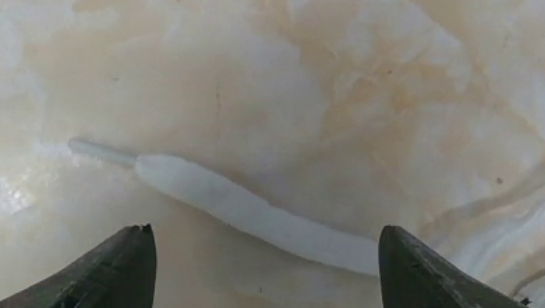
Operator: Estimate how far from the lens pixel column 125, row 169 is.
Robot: 16.8 cm.
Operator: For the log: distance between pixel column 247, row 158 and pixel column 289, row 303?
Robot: 4.5 cm.
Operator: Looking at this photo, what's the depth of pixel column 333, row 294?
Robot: 18.0 cm.
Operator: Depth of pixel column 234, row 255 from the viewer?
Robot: 17.4 cm.
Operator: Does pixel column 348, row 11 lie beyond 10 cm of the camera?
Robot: Yes.
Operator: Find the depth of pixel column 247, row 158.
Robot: 17.4 cm.
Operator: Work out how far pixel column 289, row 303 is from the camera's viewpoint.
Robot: 17.7 cm.
